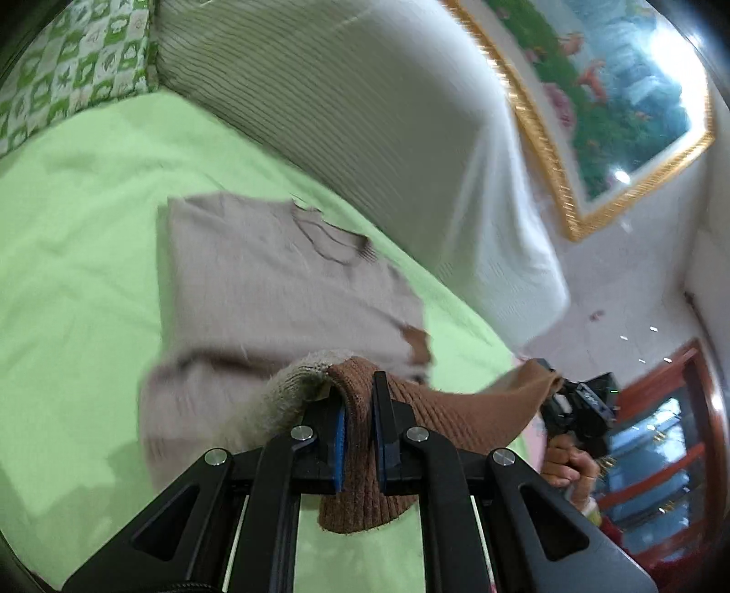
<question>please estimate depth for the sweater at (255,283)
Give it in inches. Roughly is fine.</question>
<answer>Maybe 12 inches.</answer>
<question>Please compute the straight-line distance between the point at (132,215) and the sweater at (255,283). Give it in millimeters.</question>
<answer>approx 170 millimeters</answer>
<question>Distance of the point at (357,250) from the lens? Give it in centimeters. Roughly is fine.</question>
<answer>Estimated at 47 centimeters.</answer>
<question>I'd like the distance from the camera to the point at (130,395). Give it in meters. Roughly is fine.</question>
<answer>The point at (130,395) sits about 0.16 meters away.</answer>
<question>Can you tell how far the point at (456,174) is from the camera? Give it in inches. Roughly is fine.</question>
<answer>Its depth is about 17 inches.</answer>
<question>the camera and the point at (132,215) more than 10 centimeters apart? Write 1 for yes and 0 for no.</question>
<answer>1</answer>
